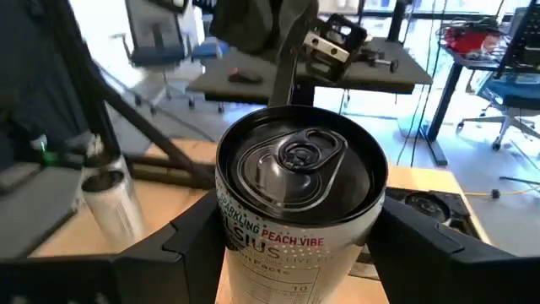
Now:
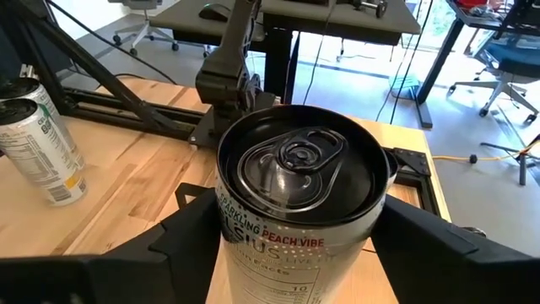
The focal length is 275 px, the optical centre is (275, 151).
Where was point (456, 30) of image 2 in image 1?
[456, 73]
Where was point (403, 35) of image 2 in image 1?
[416, 85]
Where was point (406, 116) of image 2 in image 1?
[419, 155]
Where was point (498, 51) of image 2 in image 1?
[500, 89]
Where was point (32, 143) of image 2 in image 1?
[120, 208]
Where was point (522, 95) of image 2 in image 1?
[532, 128]
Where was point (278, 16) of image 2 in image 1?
[301, 76]
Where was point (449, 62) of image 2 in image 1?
[453, 100]
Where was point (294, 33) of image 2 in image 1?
[316, 89]
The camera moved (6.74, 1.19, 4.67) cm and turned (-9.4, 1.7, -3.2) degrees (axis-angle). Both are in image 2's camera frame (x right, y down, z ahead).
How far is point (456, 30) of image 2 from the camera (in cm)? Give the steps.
In image 1: (456, 73)
Lens distortion: small
With the camera's turn undone = (456, 73) rotated by (9.4, -1.7, 3.2) degrees = (460, 34)
Parallax in x = 460 - 456 = 4 px, too small to triangulate
Depth by eye ≈ 197.5 cm
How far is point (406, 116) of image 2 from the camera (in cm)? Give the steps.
In image 1: (419, 155)
Lens distortion: small
With the camera's turn undone = (419, 155) rotated by (9.4, -1.7, 3.2) degrees = (411, 118)
Parallax in x = 411 - 406 = 5 px, too small to triangulate
Depth by eye ≈ 219.0 cm
